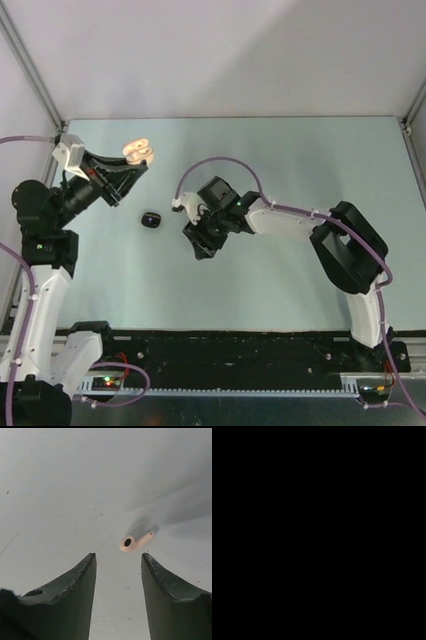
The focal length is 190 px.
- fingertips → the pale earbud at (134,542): 0.029 m.
